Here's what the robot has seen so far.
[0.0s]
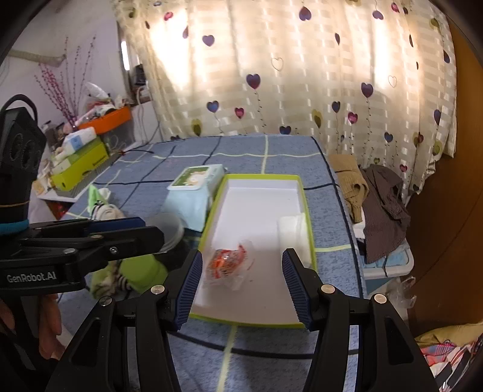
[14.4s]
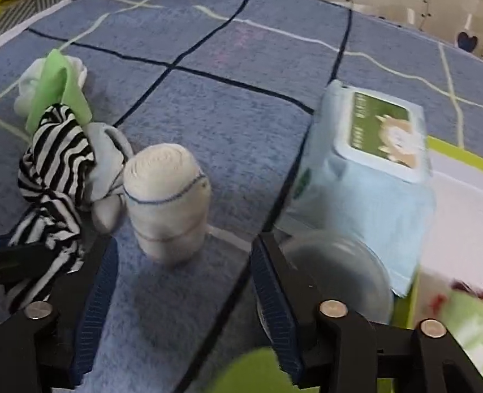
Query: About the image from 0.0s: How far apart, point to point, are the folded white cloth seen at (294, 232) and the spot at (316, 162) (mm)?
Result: 237 millimeters
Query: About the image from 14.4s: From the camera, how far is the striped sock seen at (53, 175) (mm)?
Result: 183 millimeters
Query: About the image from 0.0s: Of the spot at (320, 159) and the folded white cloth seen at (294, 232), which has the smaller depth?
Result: The folded white cloth seen at (294, 232)
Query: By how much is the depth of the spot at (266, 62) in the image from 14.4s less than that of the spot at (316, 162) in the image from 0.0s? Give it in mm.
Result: 61 millimeters
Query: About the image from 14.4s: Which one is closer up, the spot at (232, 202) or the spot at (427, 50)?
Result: The spot at (232, 202)
